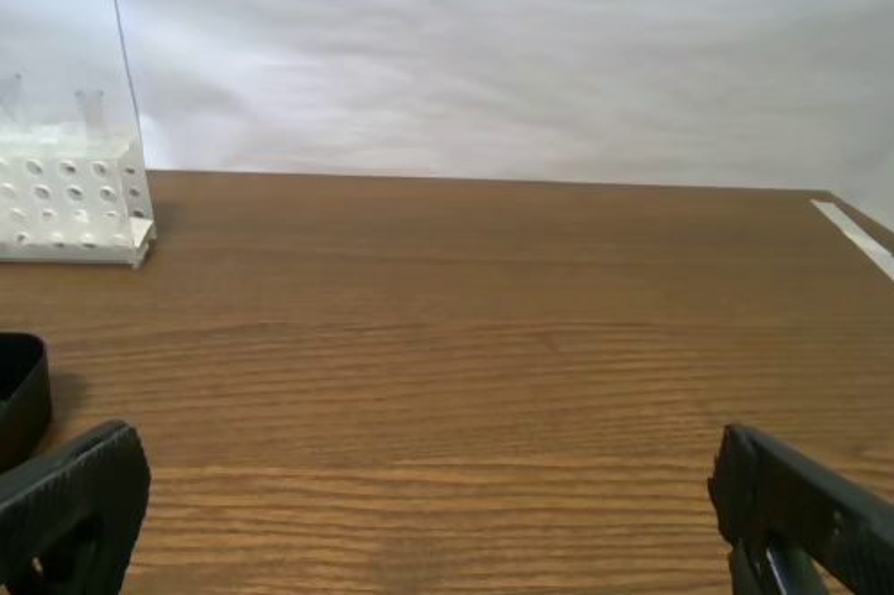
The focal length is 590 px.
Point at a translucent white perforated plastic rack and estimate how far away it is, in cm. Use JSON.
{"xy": [29, 194], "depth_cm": 40.8}
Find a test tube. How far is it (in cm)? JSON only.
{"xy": [90, 99], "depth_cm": 51.4}
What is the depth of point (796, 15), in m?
0.580
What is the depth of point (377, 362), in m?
0.375
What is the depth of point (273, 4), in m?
0.528
